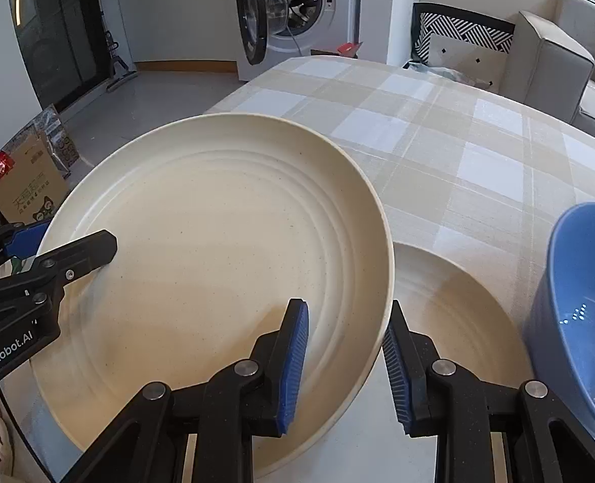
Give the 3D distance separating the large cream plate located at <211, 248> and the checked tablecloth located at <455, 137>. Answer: About 31.0 cm apart.
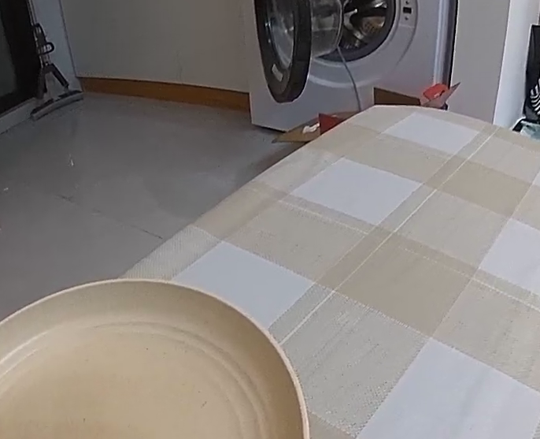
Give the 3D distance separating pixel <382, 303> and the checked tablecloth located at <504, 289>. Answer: About 8.1 cm apart.
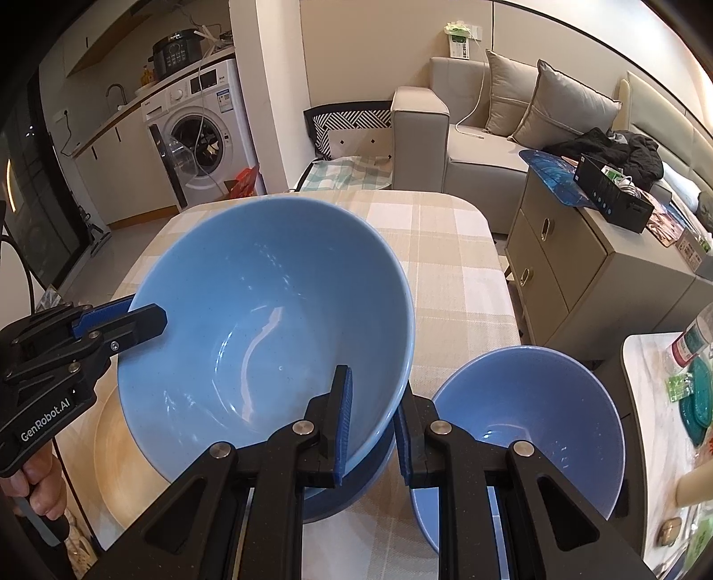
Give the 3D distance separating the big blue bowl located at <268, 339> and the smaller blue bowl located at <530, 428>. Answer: About 22.7 cm apart.
